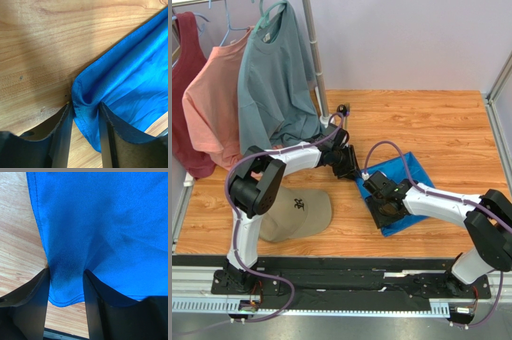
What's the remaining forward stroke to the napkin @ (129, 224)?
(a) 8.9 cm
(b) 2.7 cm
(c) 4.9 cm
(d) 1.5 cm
d
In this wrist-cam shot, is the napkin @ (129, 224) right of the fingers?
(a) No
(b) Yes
b
